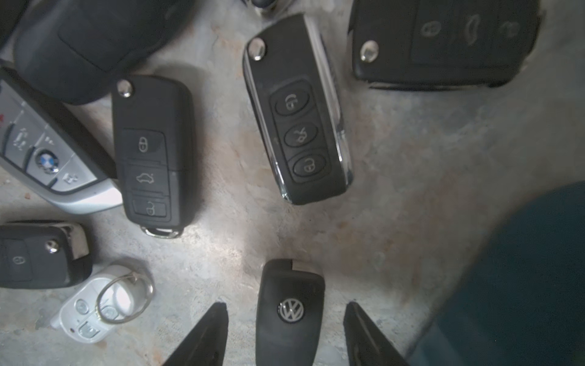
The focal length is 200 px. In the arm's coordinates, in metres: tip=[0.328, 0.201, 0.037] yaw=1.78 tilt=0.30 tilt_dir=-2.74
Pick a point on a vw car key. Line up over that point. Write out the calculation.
Vw car key: pixel (289, 332)
Spot straight below the gripper: (285, 300)
Error right in the image ≈ 0.003 m
Error up in the image ≈ -0.017 m
Image right, in the arm's axes = (cos(yaw), sin(yaw)) = (cos(1.78), sin(1.78)) = (-0.208, 0.978)
Image up, in the arm's axes = (-sin(yaw), cos(yaw)) = (-0.978, -0.208)
Move = error right × image right + error up × image up = 0.003 × (-0.208, 0.978) + (-0.017) × (-0.978, -0.208) = (0.016, 0.006) m
Target = tip + move = (0.328, 0.201) + (0.016, 0.006) = (0.344, 0.207) m
Distance to move = √(0.016² + 0.006²) = 0.017 m
Lined up before moving (within 0.02 m)? 0.017 < 0.02, so yes
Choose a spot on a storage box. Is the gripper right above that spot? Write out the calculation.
Storage box: pixel (522, 269)
Spot straight below the gripper: (285, 300)
Error right in the image ≈ 0.103 m
Error up in the image ≈ 0.021 m
Image right, in the arm's axes = (cos(yaw), sin(yaw)) = (cos(1.78), sin(1.78)) = (-0.208, 0.978)
Image up, in the arm's axes = (-sin(yaw), cos(yaw)) = (-0.978, -0.208)
Move = error right × image right + error up × image up = 0.103 × (-0.208, 0.978) + 0.021 × (-0.978, -0.208) = (-0.042, 0.096) m
Target = tip + move = (0.328, 0.201) + (-0.042, 0.096) = (0.286, 0.297) m
Distance to move = √((-0.042)² + 0.096²) = 0.105 m
Lined up (within 0.02 m)? 0.105 ≥ 0.02, so no
